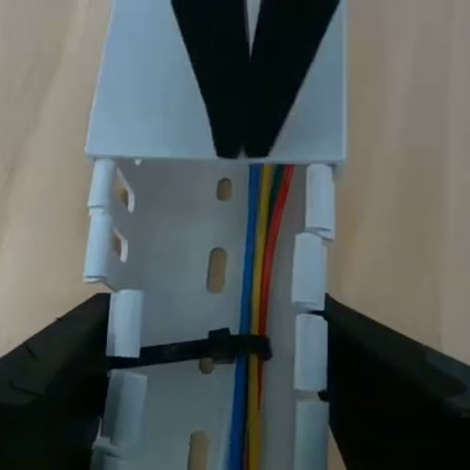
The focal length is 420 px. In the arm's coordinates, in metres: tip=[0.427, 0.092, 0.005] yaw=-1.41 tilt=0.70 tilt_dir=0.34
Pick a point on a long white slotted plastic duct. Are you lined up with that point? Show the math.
Long white slotted plastic duct: pixel (208, 261)
Where the gripper would land if lowered vertically: (214, 318)
Error right in the image ≈ -0.001 m
Error up in the image ≈ 0.016 m
Image right, in the arm's axes = (cos(yaw), sin(yaw)) = (cos(-1.41), sin(-1.41)) = (0.160, -0.987)
Image up, in the arm's axes = (-sin(yaw), cos(yaw)) = (0.987, 0.160)
Move = error right × image right + error up × image up = -0.001 × (0.160, -0.987) + 0.016 × (0.987, 0.160) = (0.016, 0.004) m
Target = tip + move = (0.427, 0.092) + (0.016, 0.004) = (0.443, 0.096) m
Length of the move = √(0.016² + 0.004²) = 0.016 m
Lined up (within 0.02 m)? 0.016 < 0.02, so yes
